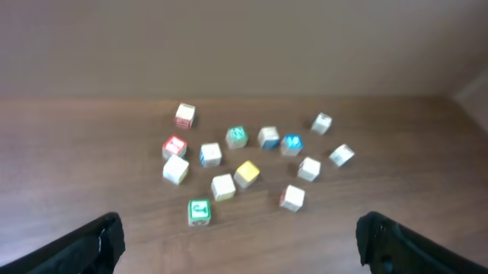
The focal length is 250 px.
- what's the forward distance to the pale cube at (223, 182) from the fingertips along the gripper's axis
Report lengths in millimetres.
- 258mm
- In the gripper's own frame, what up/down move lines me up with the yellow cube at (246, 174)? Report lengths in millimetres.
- down by 169mm
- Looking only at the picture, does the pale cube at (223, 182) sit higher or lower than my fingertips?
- higher
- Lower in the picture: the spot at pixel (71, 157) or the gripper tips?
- the gripper tips
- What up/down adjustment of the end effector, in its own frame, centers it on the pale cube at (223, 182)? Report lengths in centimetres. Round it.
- down by 17cm
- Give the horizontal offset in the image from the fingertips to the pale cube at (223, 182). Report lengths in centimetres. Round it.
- left by 3cm
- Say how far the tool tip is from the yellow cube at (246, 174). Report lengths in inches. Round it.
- 13in
